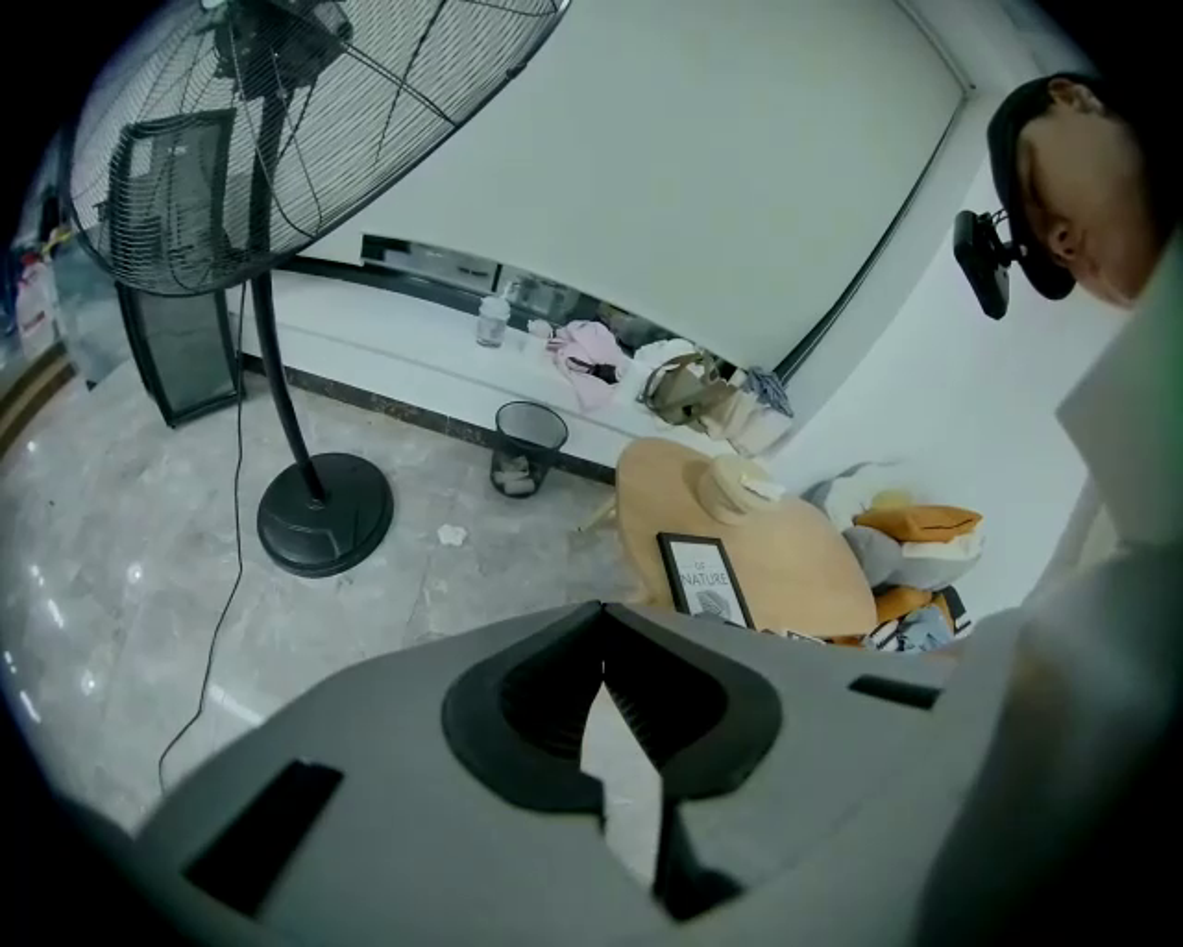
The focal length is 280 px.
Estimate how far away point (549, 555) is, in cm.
85.1
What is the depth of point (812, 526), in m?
0.778
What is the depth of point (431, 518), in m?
0.755
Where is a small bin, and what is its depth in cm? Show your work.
Location: (531, 435)
Edges: (523, 496), (534, 404)
Size in pixels = sqrt((534 - 523)^2 + (496 - 404)^2) = 93 px
Physical size ≈ 32.0 cm
Depth = focal length * physical size / size in pixels = 280 * 32.0 / 93 = 96.3 cm
